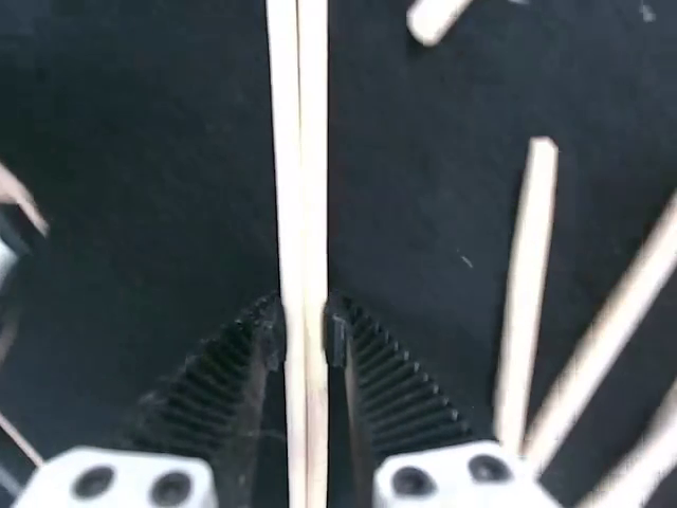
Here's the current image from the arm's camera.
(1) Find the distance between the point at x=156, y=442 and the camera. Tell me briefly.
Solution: Relative to the camera, the point at x=156, y=442 sits at a depth of 8.4 centimetres.
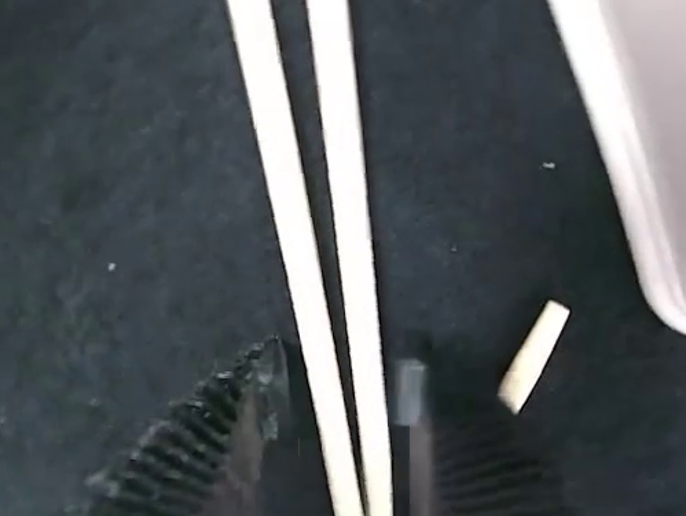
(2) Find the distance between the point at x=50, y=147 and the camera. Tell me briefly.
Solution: Relative to the camera, the point at x=50, y=147 sits at a depth of 10.5 centimetres.
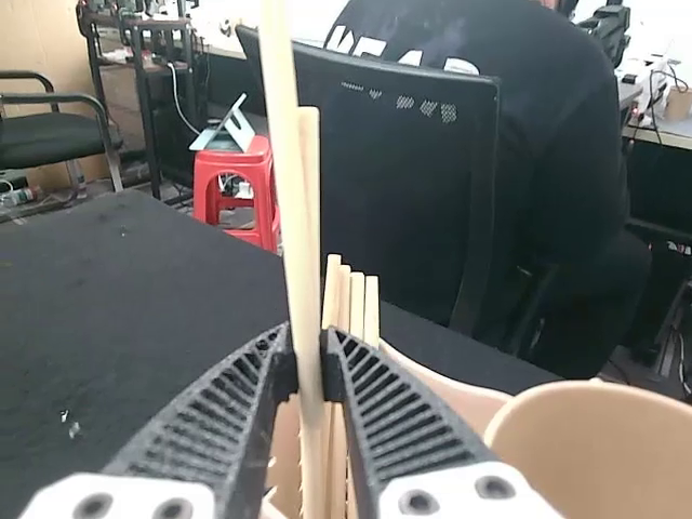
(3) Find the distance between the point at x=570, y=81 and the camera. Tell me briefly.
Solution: Relative to the camera, the point at x=570, y=81 sits at a depth of 52.2 centimetres.
